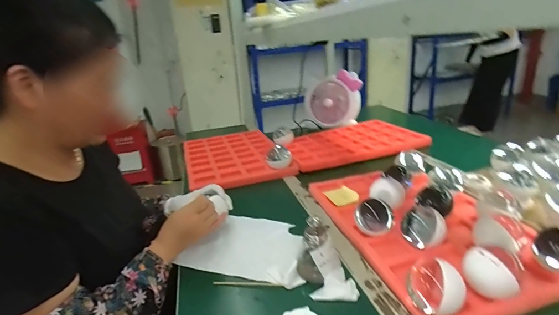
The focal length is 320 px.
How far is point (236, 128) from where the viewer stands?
60.60 inches

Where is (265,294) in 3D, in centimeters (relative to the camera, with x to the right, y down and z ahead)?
(-2.3, 23.0, 53.8)

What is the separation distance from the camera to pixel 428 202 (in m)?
0.670

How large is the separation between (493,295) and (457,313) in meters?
0.058

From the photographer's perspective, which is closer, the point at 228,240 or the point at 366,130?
the point at 228,240

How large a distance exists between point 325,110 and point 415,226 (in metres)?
0.904

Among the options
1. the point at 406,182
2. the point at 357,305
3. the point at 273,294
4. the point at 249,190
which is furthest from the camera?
the point at 249,190

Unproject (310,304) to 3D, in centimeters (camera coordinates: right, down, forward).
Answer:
(4.9, 23.3, 50.7)

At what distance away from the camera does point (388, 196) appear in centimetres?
70.4

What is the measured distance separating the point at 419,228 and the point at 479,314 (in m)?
0.168

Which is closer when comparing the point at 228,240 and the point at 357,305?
the point at 357,305

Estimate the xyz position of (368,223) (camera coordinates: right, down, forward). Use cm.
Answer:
(18.2, 13.3, 65.0)

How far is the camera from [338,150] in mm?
1085

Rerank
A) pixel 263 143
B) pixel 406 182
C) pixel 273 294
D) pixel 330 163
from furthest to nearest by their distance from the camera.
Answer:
1. pixel 263 143
2. pixel 330 163
3. pixel 406 182
4. pixel 273 294

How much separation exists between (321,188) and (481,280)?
1.505 ft

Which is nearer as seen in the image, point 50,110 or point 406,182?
point 50,110

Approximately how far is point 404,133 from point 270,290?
908 mm

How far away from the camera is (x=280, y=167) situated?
98.2cm

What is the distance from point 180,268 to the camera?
23.82 inches

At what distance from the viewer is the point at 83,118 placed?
62.9 centimetres

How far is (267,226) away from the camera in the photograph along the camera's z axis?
0.708m

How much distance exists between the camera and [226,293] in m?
0.550

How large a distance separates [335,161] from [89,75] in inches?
28.93
